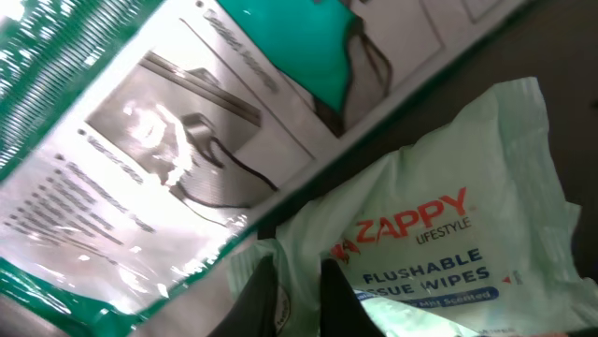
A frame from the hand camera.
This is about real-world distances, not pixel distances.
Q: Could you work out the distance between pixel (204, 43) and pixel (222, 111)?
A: 17 millimeters
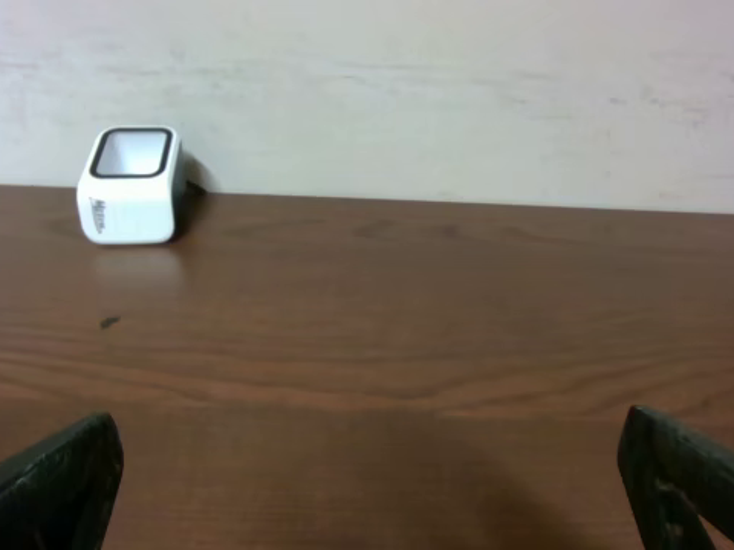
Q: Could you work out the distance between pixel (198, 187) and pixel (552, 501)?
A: 511 millimeters
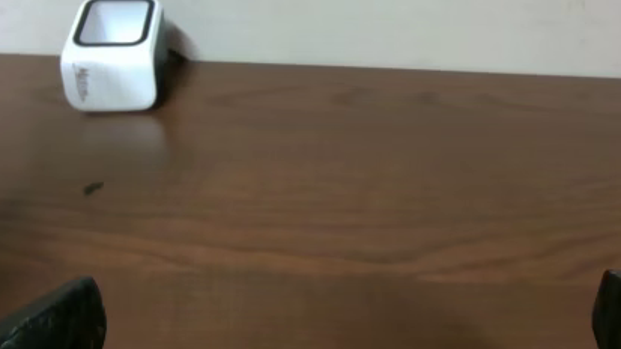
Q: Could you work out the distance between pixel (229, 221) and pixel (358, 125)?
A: 178 millimeters
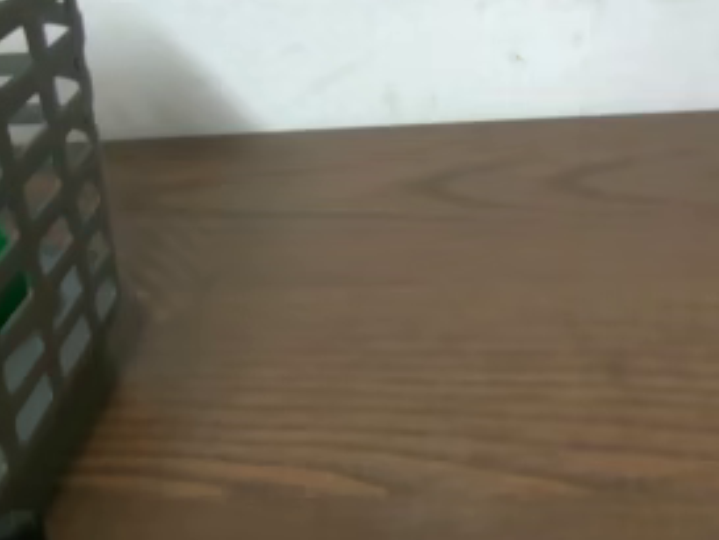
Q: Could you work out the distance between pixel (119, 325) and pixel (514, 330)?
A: 200 millimeters
